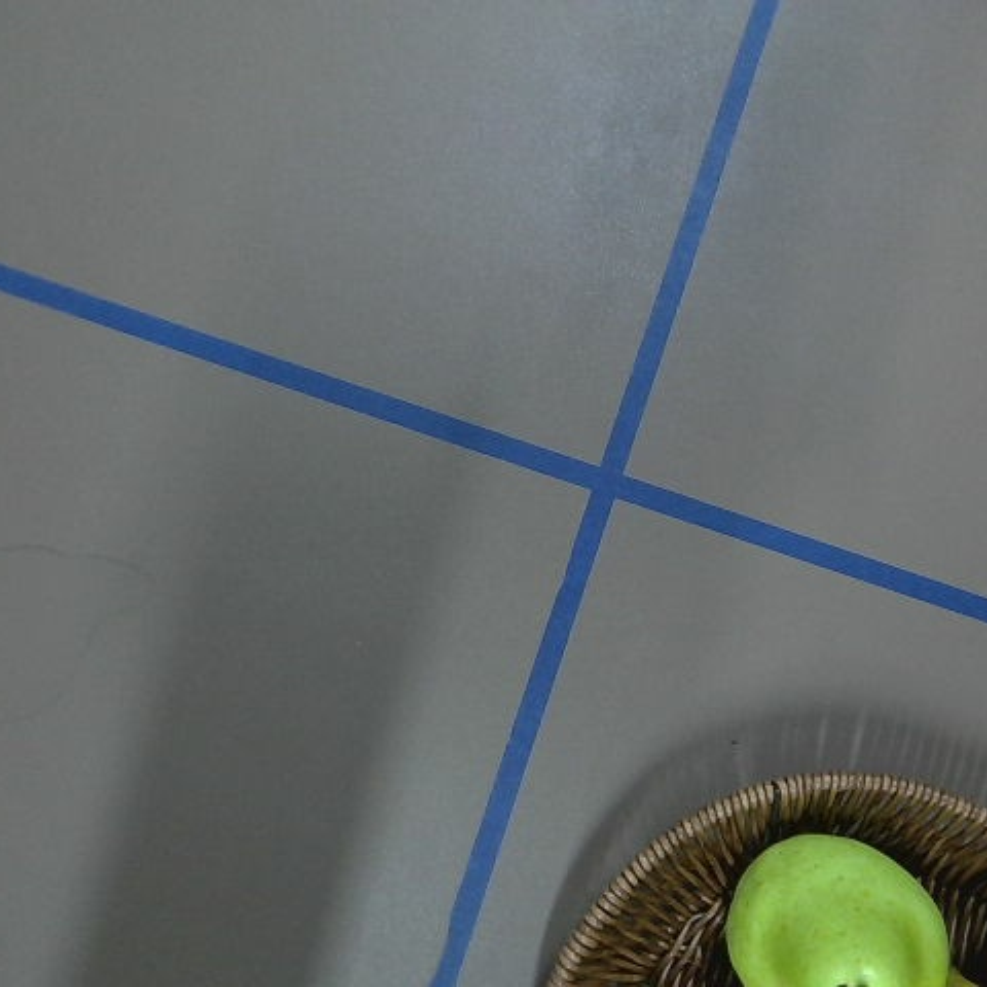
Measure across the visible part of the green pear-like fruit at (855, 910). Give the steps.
Real span ≈ 7.2 cm
Opposite edges: (730, 910), (938, 910)
Span in the image = 938 − 730 = 208 px
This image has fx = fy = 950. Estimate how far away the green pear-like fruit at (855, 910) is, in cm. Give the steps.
Depth = focal length × real span / span in the image = 950 × 7.2 / 208 = 32.9 cm
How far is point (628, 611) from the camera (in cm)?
38.4
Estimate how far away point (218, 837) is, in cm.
35.9
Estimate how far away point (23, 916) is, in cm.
34.9
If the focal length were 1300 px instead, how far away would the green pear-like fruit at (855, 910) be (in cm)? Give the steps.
Depth = focal length × real span / span in the image = 1300 × 7.2 / 208 = 45.0 cm
